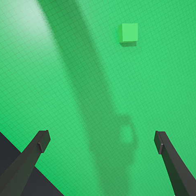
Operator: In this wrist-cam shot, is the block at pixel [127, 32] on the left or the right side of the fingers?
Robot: right
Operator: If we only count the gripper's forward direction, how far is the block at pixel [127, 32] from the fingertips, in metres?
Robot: 0.297 m
